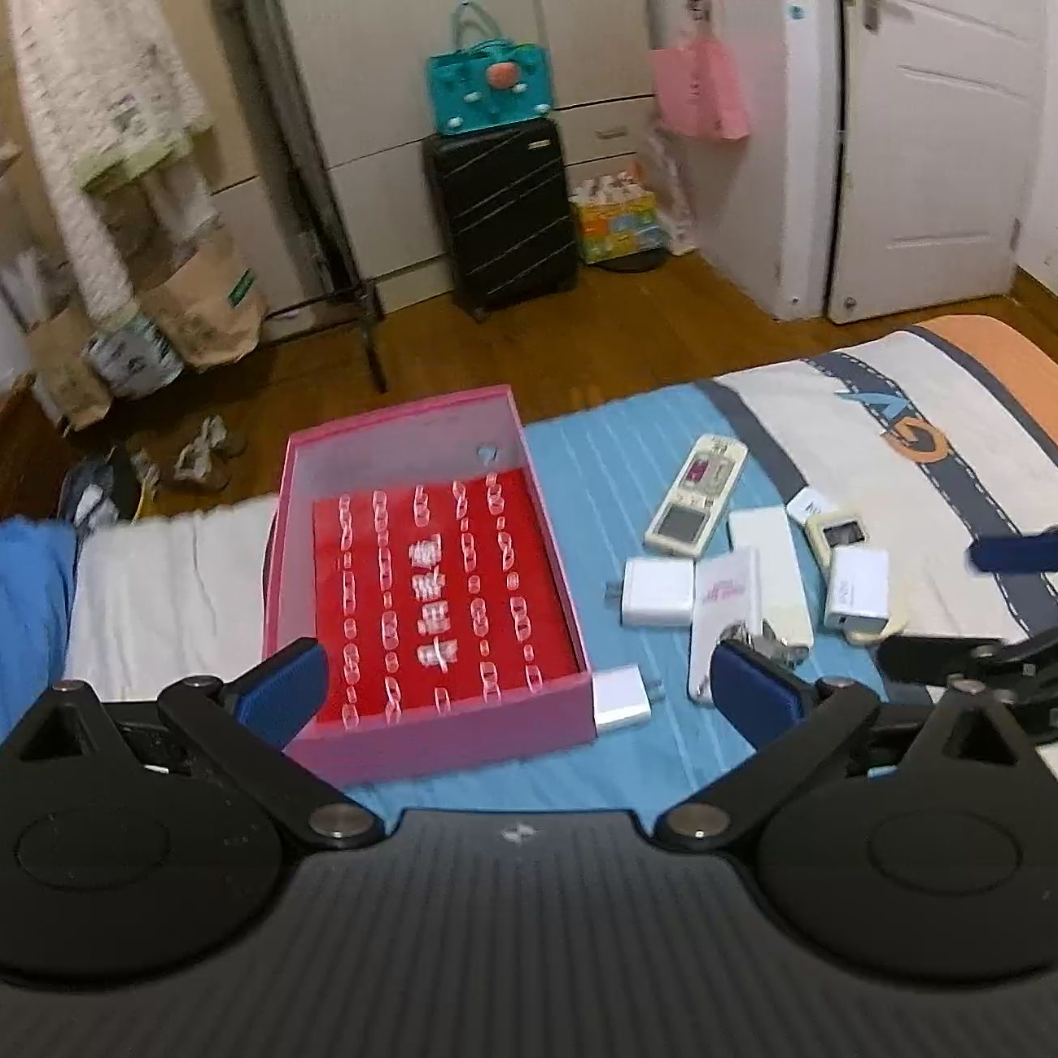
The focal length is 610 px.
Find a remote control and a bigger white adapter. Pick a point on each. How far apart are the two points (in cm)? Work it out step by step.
Remote control: pixel (698, 495), depth ≈ 53.6 cm
Bigger white adapter: pixel (658, 592), depth ≈ 46.2 cm
Difference across the image ≈ 9.5 cm
Depth difference = 53.6 − 46.2 = 7.4 cm
Total distance = √(difference across the image² + depth difference²) = √(9.5² + 7.4²) = 12.0 cm
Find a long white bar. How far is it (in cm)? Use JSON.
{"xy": [771, 561], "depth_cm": 46.8}
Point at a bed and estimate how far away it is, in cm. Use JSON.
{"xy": [938, 424], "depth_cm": 54.8}
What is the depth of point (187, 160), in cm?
129.1
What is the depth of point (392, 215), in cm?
162.1
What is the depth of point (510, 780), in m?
0.41
